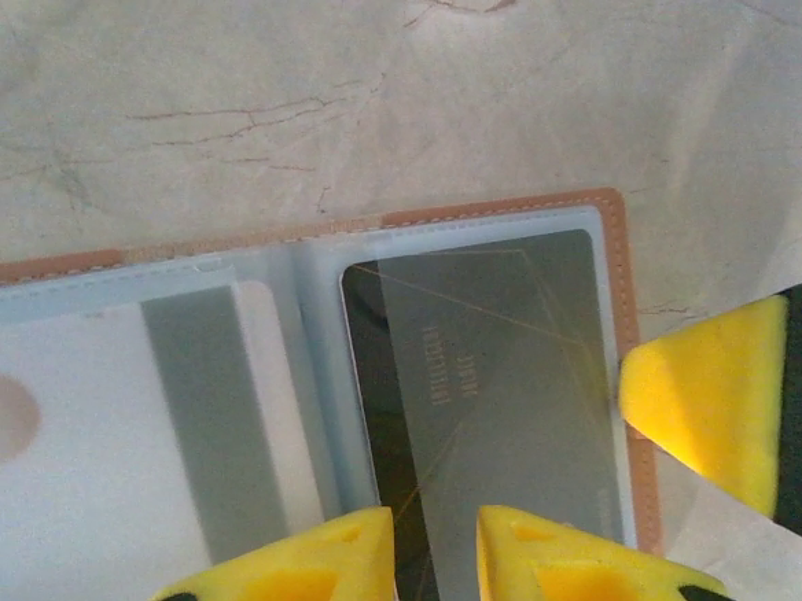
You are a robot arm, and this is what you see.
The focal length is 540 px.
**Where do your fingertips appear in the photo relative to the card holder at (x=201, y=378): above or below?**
In the photo, the fingertips are below the card holder at (x=201, y=378).

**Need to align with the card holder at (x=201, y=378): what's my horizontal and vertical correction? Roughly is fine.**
Getting the TCP in line with the card holder takes 35 millimeters to the left and 30 millimeters up.

